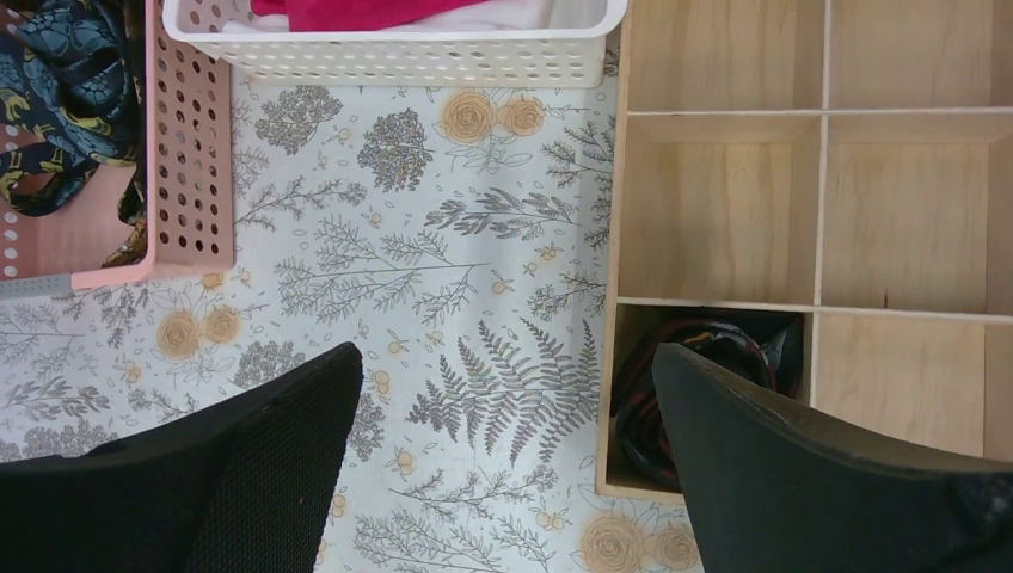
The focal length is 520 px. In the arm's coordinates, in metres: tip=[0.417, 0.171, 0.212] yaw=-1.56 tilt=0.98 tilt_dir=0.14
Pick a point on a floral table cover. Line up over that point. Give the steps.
Floral table cover: pixel (423, 196)
Where the gripper would land: (570, 346)
Error right in the image ≈ -0.106 m
Error up in the image ≈ 0.110 m
Image right, in the arm's axes = (cos(yaw), sin(yaw)) = (cos(-1.56), sin(-1.56)) = (0.011, -1.000)
Image up, in the arm's axes = (-sin(yaw), cos(yaw)) = (1.000, 0.011)
Move = error right · image right + error up · image up = -0.106 · (0.011, -1.000) + 0.110 · (1.000, 0.011) = (0.109, 0.107) m
New position = tip + move = (0.417, 0.171) + (0.109, 0.107) = (0.526, 0.278) m
Length of the move = √(0.109² + 0.107²) = 0.153 m
Lined up before moving (within 0.02 m)? 0.153 ≥ 0.02, so no
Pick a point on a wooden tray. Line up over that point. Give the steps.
Wooden tray: pixel (814, 191)
Where the gripper would land: (570, 346)
Error right in the image ≈ 0.142 m
Error up in the image ≈ 0.087 m
Image right, in the arm's axes = (cos(yaw), sin(yaw)) = (cos(-1.56), sin(-1.56)) = (0.011, -1.000)
Image up, in the arm's axes = (-sin(yaw), cos(yaw)) = (1.000, 0.011)
Move = error right · image right + error up · image up = 0.142 · (0.011, -1.000) + 0.087 · (1.000, 0.011) = (0.089, -0.141) m
New position = tip + move = (0.417, 0.171) + (0.089, -0.141) = (0.506, 0.030) m
Length of the move = √(0.089² + (-0.141)²) = 0.167 m
Lined up before moving (within 0.02 m)? 0.167 ≥ 0.02, so no
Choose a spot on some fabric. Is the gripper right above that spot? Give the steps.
Fabric: pixel (68, 98)
Where the gripper would land: (570, 346)
Error right in the image ≈ -0.364 m
Error up in the image ≈ 0.185 m
Image right, in the arm's axes = (cos(yaw), sin(yaw)) = (cos(-1.56), sin(-1.56)) = (0.011, -1.000)
Image up, in the arm's axes = (-sin(yaw), cos(yaw)) = (1.000, 0.011)
Move = error right · image right + error up · image up = -0.364 · (0.011, -1.000) + 0.185 · (1.000, 0.011) = (0.181, 0.366) m
New position = tip + move = (0.417, 0.171) + (0.181, 0.366) = (0.598, 0.537) m
Length of the move = √(0.181² + 0.366²) = 0.408 m
Lined up (within 0.02 m)? 0.408 ≥ 0.02, so no
